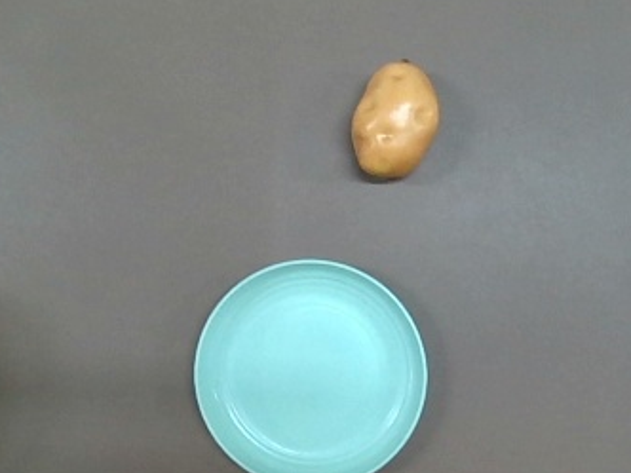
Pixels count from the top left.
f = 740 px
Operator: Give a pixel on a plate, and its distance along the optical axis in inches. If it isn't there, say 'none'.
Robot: 308,377, 25.1 in
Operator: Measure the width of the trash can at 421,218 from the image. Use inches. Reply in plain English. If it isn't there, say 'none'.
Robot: none
